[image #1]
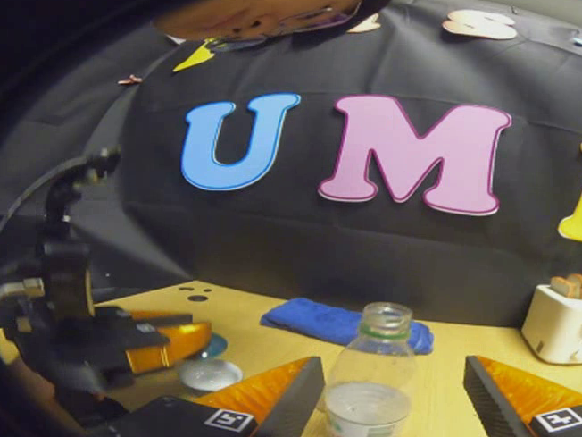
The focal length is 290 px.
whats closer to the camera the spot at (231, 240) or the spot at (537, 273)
the spot at (537, 273)
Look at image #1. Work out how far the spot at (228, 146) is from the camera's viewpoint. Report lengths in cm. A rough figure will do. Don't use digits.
seventy-one centimetres
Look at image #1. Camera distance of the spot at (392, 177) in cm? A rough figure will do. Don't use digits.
fifty-eight centimetres
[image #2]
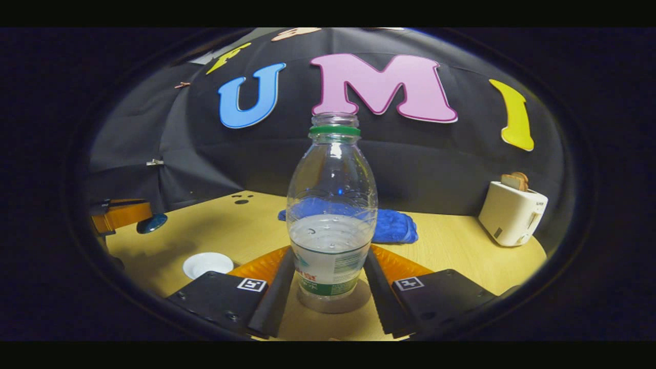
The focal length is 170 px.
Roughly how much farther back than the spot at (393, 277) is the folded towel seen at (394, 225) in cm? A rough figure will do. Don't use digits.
twenty-five centimetres
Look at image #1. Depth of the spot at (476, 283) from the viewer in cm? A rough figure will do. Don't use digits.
fifty-three centimetres
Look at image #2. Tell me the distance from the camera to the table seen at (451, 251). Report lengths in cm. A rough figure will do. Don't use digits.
twenty-five centimetres
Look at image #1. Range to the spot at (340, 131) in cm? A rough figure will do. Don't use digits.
sixty-four centimetres
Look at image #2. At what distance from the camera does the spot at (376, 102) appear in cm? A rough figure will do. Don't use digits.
thirty-nine centimetres
